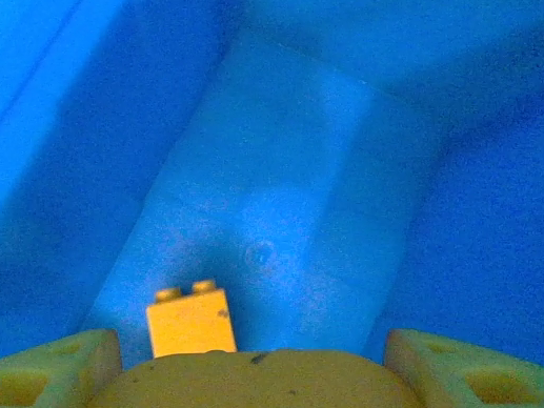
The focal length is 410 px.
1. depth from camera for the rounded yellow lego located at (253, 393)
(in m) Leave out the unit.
0.072
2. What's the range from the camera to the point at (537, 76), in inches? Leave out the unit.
6.4
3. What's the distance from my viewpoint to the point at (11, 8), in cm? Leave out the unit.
20.8
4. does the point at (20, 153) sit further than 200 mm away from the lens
No.
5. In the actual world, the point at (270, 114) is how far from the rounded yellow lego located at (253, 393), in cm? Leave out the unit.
16.4
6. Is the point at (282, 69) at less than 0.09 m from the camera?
No.
